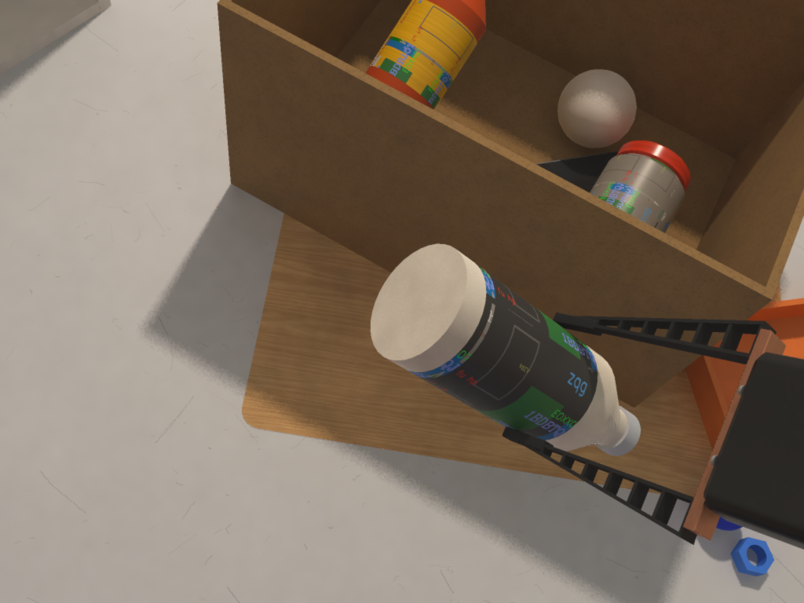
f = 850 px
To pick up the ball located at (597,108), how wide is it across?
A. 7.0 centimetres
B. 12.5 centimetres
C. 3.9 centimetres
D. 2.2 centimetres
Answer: A. 7.0 centimetres
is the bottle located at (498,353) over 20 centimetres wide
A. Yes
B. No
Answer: B. No
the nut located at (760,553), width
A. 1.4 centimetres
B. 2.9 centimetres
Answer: B. 2.9 centimetres
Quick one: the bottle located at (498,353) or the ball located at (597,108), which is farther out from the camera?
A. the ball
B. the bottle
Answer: A. the ball
